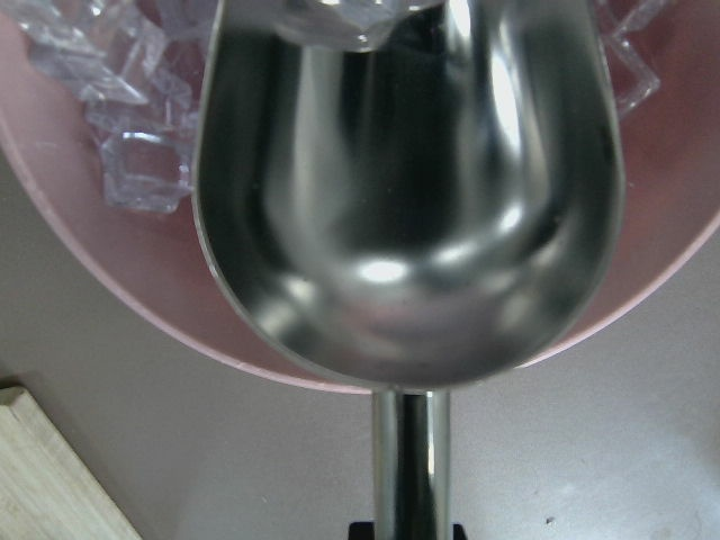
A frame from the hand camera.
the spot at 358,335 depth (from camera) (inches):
5
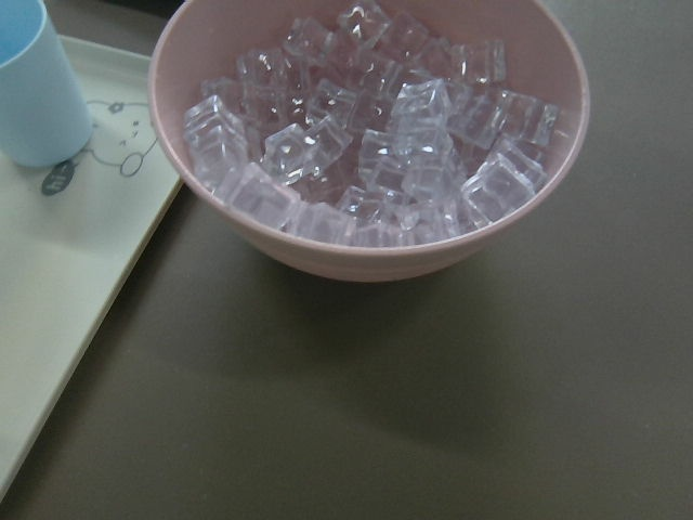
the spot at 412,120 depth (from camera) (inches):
10
